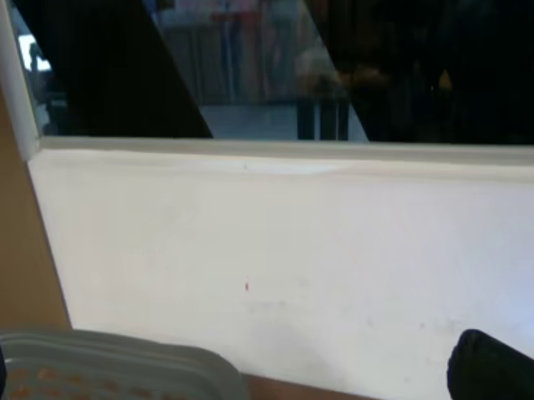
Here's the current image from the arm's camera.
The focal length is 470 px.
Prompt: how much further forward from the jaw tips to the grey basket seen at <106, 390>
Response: 24cm

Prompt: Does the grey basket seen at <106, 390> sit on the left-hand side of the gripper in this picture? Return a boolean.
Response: True

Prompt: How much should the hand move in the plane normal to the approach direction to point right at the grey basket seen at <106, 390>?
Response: Left: 11cm; down: 30cm

